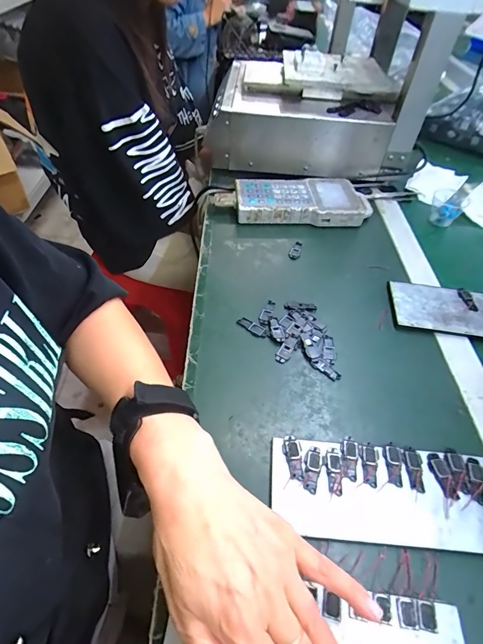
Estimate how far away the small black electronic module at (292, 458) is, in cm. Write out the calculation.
Opposite edges: (288, 436), (300, 480)
Actual size ≈ 4.2 cm
Size in pixels = sqrt((300 - 288)^2 + (480 - 436)^2) = 46 px
Focal length ≈ 360 px
Depth = focal length * actual size / size in pixels = 360 * 4.2 / 46 = 32.9 cm
